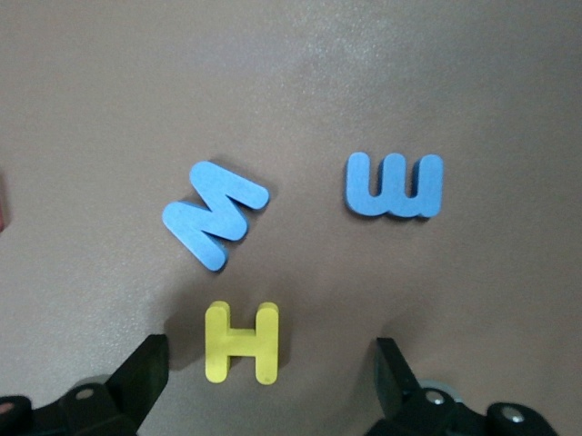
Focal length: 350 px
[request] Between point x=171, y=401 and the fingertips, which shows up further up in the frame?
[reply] the fingertips
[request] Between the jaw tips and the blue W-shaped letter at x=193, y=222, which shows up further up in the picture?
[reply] the blue W-shaped letter at x=193, y=222
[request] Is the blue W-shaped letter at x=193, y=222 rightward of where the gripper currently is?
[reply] no
